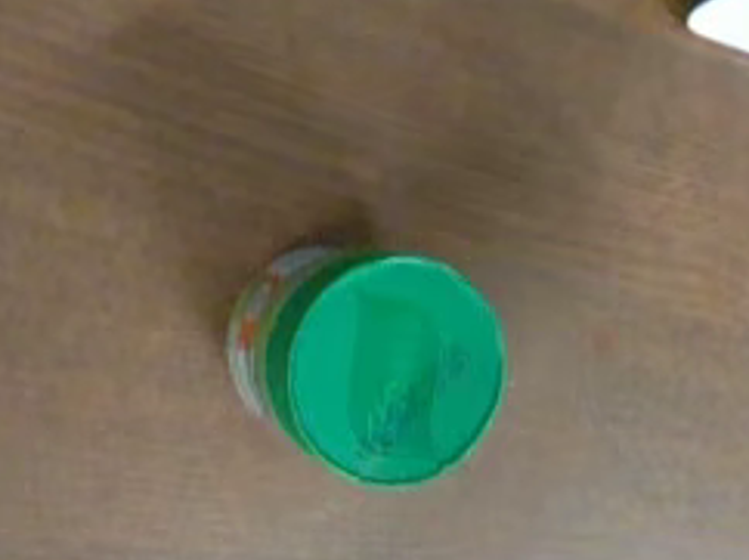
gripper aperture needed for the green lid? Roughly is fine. 7 cm
